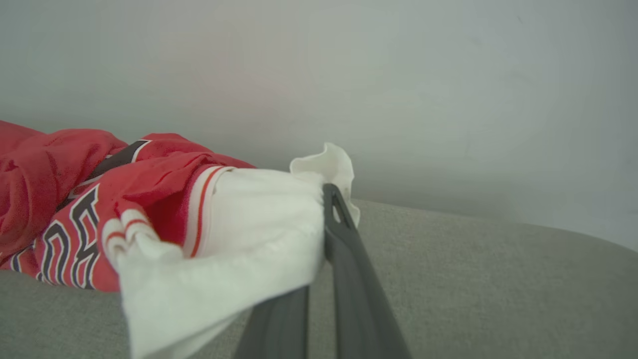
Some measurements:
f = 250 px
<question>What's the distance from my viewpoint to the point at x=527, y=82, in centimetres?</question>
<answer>Somewhere near 24 cm.</answer>
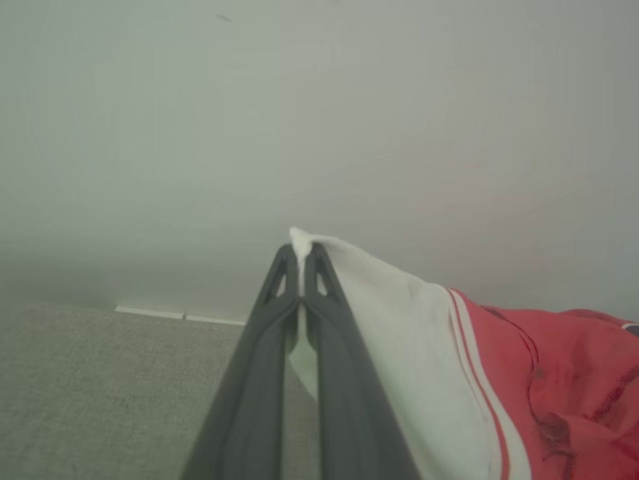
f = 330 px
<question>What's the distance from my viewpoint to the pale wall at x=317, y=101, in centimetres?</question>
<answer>Somewhere near 26 cm.</answer>
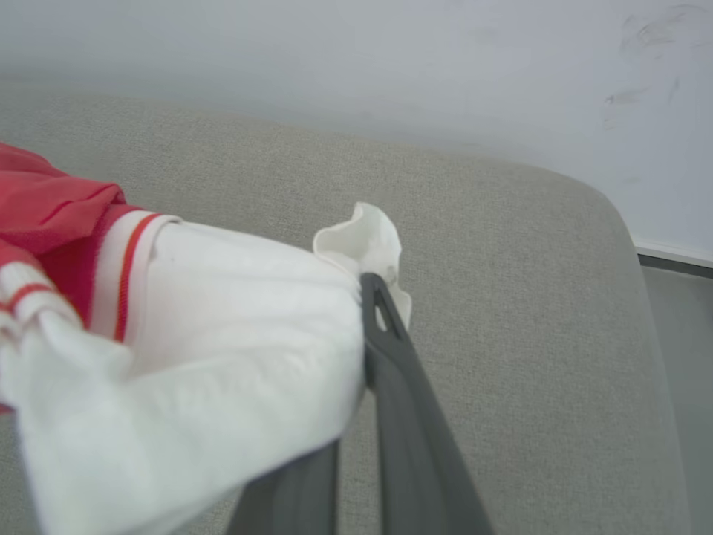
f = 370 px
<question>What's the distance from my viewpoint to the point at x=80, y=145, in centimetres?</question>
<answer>Somewhere near 37 cm.</answer>
